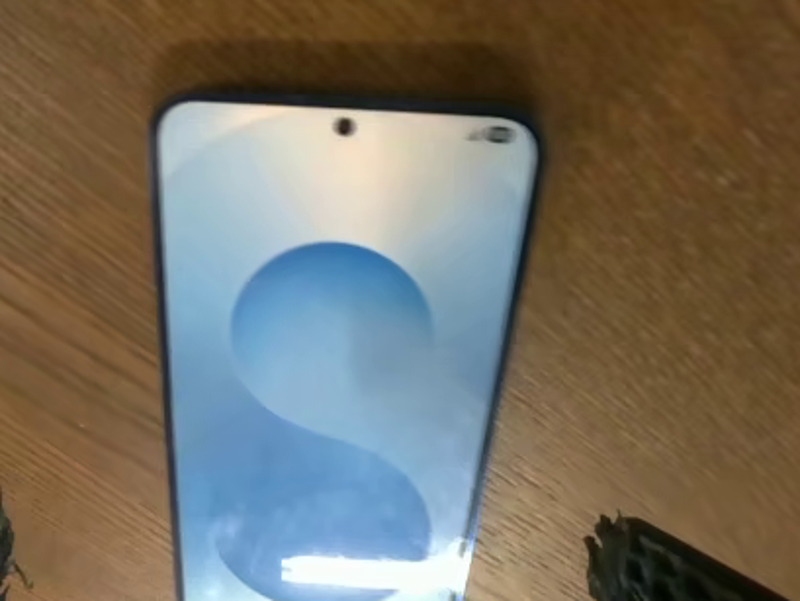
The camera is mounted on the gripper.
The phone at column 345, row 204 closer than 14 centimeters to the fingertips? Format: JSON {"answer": true}
